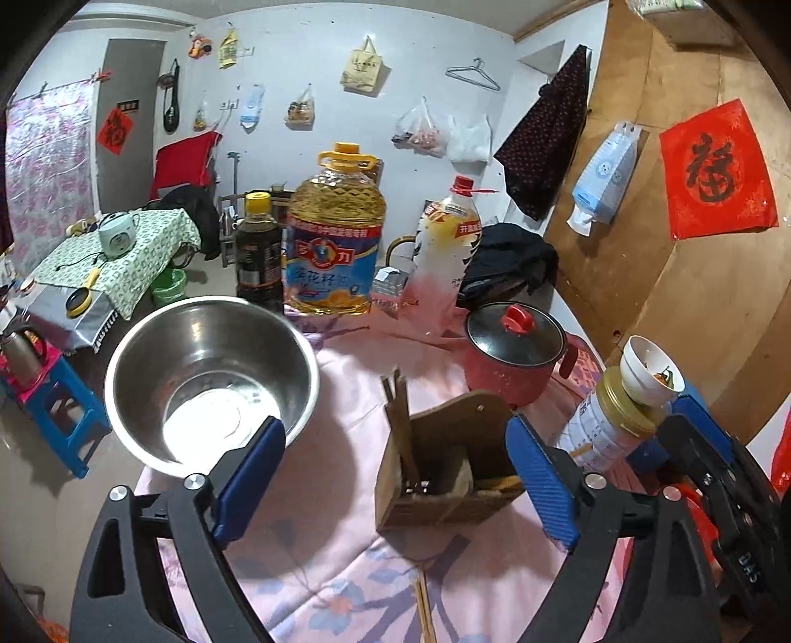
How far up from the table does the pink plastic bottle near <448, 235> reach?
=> 0.289 meters
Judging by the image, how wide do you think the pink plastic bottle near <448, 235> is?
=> 0.092 meters
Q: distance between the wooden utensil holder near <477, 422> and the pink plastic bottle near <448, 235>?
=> 0.292 meters
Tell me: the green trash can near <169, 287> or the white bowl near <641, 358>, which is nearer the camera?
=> The white bowl
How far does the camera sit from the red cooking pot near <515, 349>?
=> 0.423 meters
